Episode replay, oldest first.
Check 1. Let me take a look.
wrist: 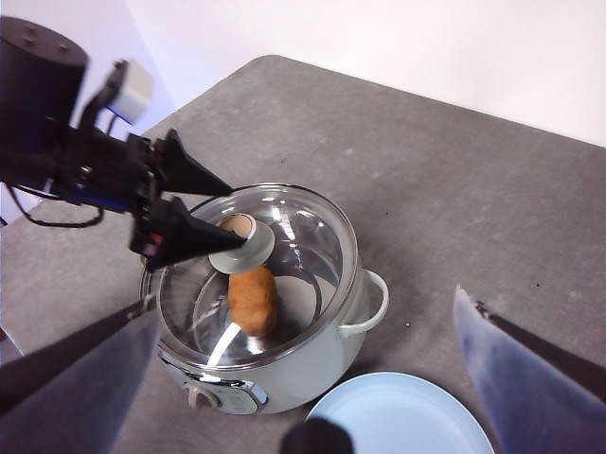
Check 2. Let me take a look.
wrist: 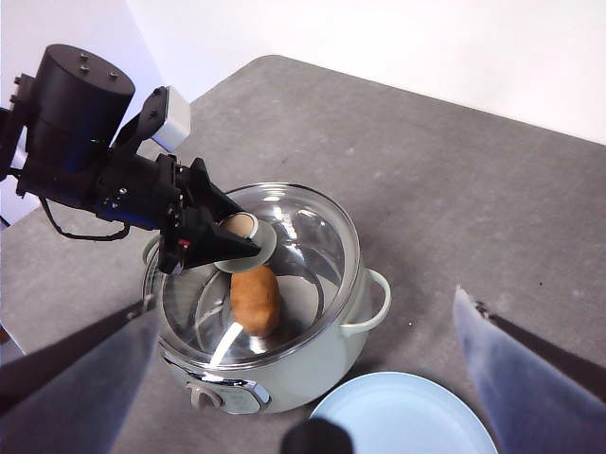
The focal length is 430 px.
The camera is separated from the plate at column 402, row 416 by 45 cm.
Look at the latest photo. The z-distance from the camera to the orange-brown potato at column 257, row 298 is 47 cm.
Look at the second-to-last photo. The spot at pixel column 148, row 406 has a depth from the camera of 52 cm.
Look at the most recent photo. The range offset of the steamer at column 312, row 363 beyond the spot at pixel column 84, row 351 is 33 cm.
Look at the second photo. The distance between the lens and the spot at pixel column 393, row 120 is 79 cm.
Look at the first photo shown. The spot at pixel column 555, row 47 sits 62 cm from the camera.
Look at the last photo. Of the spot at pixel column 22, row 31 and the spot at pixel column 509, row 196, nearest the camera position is the spot at pixel column 509, row 196.
